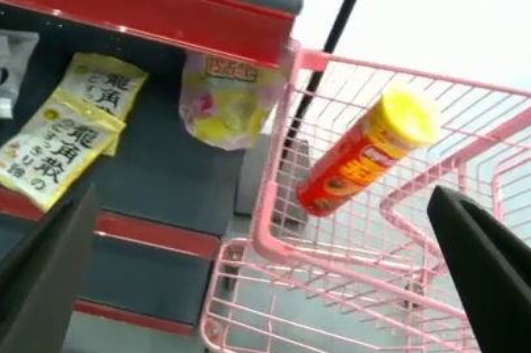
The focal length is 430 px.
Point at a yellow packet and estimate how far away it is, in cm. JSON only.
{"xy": [38, 163], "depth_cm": 64.2}
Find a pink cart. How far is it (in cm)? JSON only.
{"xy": [296, 307], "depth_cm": 118.6}
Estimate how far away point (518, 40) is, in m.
1.973
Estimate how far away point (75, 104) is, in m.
0.700
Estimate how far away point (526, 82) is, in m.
1.866
